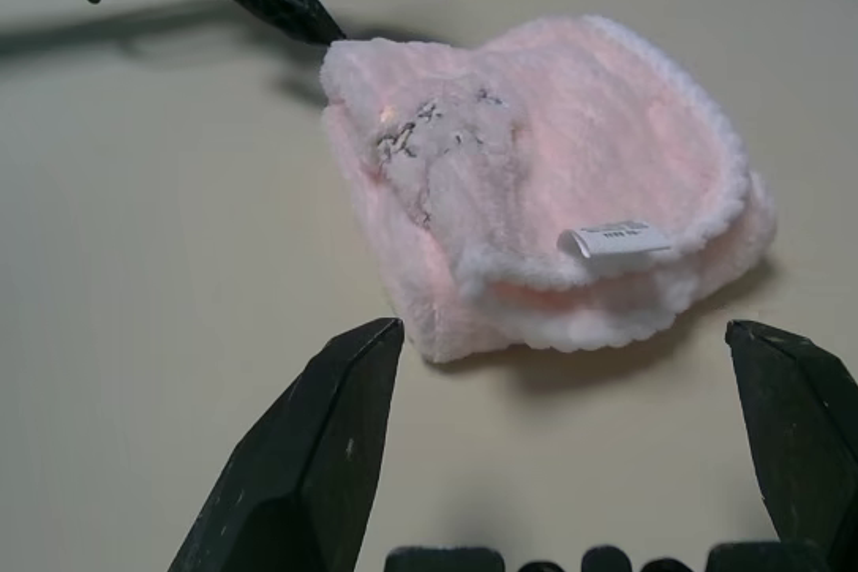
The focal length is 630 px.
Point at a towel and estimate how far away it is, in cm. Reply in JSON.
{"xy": [514, 157], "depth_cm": 20.8}
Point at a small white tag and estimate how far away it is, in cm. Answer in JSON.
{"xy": [623, 237], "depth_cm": 18.1}
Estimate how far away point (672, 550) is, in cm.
16.0
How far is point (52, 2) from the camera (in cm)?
40.3
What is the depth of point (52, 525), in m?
0.158
